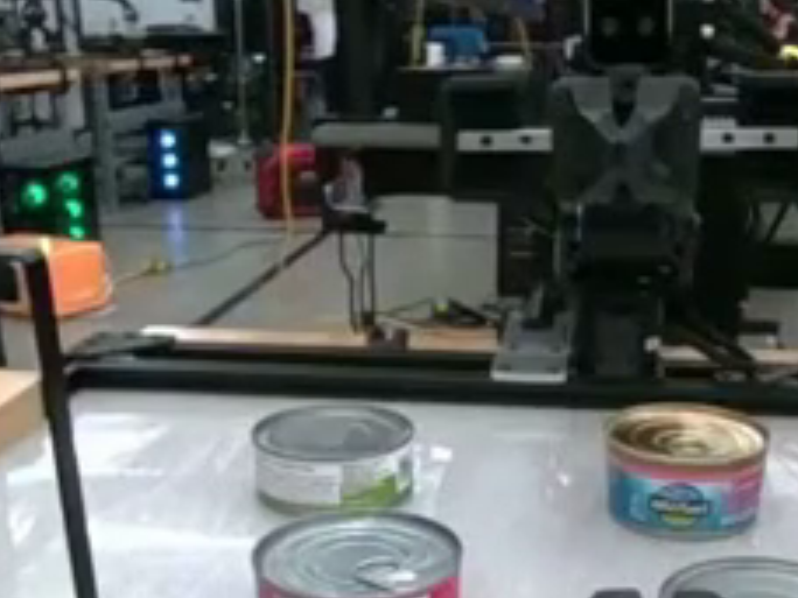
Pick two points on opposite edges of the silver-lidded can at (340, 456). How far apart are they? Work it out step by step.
Physical size ≈ 7.8 cm
Edges: (257, 461), (411, 452)
Size in the image = √((411 - 257)² + (461 - 452)²) = 154 px
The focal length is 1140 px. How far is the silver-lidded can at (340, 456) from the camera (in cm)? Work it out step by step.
Depth = focal length × physical size / size in the image = 1140 × 7.8 / 154 = 57.7 cm
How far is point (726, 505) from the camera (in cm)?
56.6
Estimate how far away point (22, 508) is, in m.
0.581
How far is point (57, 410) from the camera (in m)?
0.304
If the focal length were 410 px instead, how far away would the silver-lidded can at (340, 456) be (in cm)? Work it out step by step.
Depth = focal length × physical size / size in the image = 410 × 7.8 / 154 = 20.8 cm
